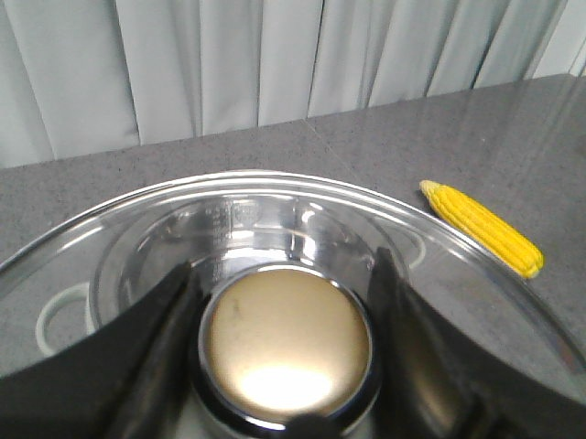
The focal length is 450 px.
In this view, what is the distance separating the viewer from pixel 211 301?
10.5 centimetres

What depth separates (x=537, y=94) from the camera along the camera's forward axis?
939 millimetres

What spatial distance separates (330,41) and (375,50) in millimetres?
97

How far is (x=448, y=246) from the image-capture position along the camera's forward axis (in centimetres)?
18.0

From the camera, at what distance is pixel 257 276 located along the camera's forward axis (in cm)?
11.1

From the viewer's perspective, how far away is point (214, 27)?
0.612 m

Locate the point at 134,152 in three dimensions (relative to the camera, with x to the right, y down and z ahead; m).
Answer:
(-0.236, -0.070, 0.667)

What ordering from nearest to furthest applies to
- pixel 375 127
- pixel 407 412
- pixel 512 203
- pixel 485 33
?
pixel 407 412
pixel 512 203
pixel 375 127
pixel 485 33

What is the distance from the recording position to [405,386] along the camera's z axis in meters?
0.090

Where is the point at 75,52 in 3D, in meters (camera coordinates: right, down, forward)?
(-0.267, -0.179, 0.553)

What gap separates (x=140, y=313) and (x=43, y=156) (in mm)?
628

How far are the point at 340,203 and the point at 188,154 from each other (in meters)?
0.526

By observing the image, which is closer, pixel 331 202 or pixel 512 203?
pixel 331 202

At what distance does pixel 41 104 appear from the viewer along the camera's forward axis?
575 millimetres

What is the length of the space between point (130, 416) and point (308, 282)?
5.1 cm

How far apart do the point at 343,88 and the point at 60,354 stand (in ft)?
2.489

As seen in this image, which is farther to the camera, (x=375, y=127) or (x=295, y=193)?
(x=375, y=127)

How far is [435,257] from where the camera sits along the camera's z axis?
0.593ft

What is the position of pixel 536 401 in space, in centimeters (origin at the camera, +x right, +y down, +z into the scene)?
(3.5, 3.0, 6.6)

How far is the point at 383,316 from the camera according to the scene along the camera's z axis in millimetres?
108

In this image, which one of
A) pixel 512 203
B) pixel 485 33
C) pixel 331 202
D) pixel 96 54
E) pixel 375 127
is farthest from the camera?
pixel 485 33

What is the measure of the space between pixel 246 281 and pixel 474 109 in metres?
0.861

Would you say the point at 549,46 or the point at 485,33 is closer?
the point at 485,33
